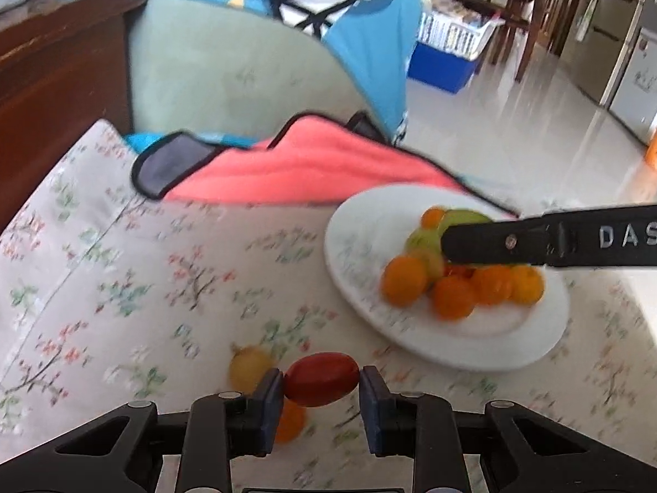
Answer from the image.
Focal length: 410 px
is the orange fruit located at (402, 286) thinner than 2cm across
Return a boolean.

false

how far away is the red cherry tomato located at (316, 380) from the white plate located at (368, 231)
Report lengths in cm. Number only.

21.2

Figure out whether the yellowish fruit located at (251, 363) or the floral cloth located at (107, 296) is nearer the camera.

yellowish fruit

